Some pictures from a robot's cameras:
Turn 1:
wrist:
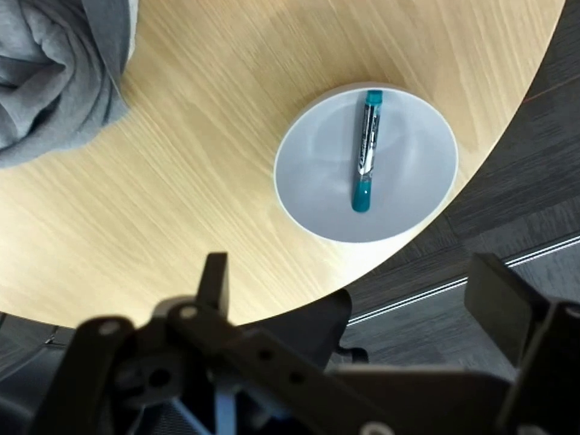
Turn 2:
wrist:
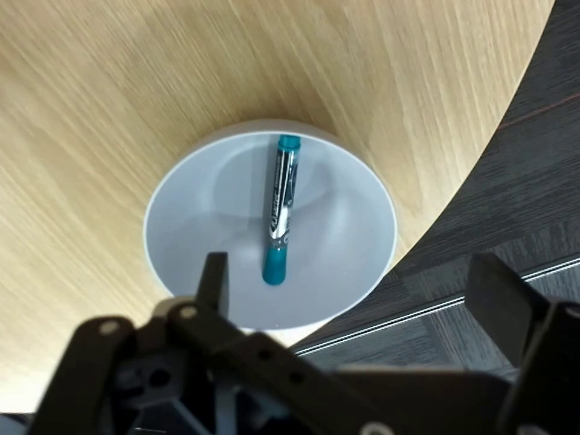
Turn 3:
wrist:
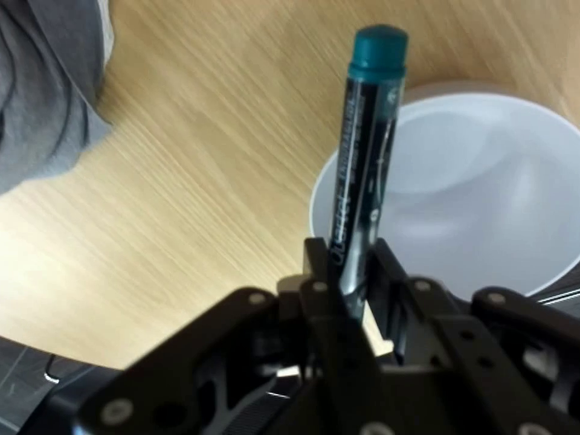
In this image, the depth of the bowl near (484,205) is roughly 13 inches.
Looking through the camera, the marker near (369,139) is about 5 inches away.
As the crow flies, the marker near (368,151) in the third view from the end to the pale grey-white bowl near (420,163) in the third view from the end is 2 inches.
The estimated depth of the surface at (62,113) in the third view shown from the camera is 11 inches.
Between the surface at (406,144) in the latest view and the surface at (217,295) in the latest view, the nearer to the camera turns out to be the surface at (406,144) in the latest view.
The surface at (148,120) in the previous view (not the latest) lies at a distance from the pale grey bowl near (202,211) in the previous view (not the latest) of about 3 inches.
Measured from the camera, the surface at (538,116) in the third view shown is 11 inches away.
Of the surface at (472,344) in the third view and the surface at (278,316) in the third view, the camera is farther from the surface at (278,316) in the third view.
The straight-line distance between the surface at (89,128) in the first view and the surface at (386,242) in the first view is 14 inches.
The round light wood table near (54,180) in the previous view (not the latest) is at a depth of 13 inches.
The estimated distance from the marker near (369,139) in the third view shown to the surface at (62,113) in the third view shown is 9 inches.
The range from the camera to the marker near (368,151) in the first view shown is 18 inches.
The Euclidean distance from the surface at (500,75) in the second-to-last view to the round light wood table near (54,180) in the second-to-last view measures 13 inches.
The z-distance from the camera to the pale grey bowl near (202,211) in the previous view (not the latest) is 14 inches.
